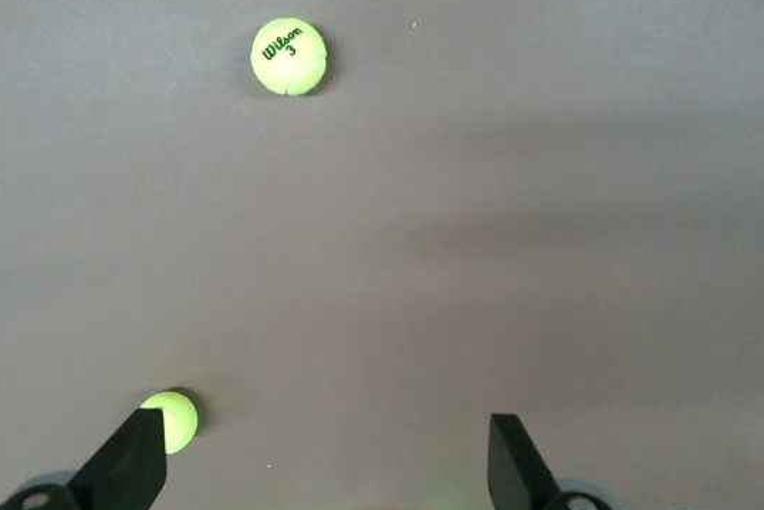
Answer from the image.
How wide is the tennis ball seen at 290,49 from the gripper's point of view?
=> 0.066m
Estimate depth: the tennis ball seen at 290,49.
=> 0.480m
